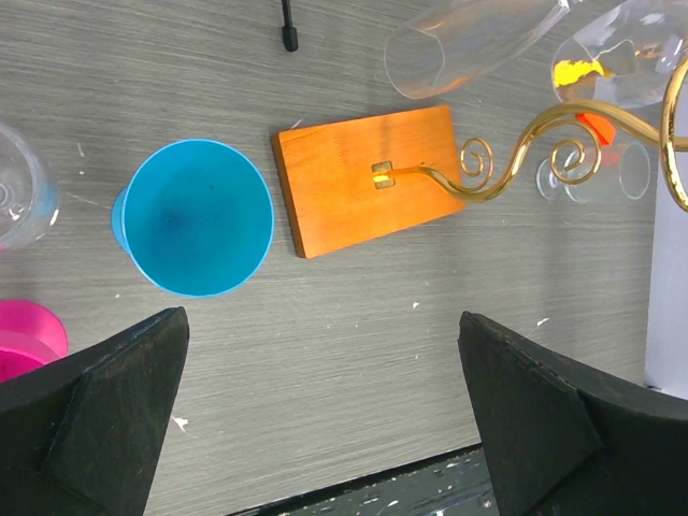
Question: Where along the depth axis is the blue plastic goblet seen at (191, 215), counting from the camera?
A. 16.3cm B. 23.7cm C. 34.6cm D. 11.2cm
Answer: C

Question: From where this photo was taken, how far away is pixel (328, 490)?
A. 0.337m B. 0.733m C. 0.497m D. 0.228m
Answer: C

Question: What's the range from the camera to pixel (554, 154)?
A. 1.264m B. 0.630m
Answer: B

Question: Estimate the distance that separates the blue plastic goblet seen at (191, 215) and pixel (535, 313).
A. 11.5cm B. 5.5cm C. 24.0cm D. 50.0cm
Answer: D

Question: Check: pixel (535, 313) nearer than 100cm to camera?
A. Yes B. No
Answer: A

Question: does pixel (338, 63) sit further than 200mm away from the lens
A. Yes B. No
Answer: A

